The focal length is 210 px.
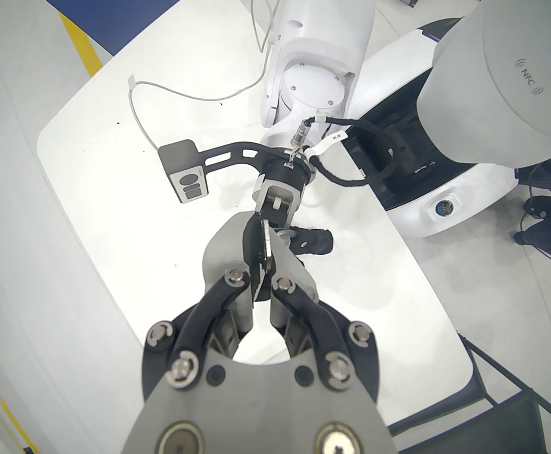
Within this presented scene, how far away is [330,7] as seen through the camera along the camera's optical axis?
0.190m

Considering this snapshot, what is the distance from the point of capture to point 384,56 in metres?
0.595

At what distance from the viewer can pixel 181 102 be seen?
41.3cm

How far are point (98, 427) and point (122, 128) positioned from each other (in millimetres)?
2012

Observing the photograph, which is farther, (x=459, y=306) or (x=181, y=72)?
(x=459, y=306)

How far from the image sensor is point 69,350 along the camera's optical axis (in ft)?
4.134

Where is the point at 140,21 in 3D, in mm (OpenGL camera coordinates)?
(-505, 860, -767)

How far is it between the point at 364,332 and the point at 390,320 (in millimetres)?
402

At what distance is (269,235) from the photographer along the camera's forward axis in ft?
0.409

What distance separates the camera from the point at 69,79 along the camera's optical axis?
114.5 centimetres

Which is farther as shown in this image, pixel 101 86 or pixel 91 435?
pixel 91 435

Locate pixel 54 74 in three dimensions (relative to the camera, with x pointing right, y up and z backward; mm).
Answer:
(-1335, 996, -1156)

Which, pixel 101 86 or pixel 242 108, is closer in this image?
pixel 242 108

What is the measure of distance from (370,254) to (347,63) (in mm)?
303

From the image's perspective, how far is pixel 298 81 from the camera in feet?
0.749

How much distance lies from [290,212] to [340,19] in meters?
0.206

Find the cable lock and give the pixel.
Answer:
(313, 241)

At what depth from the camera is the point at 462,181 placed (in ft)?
1.854
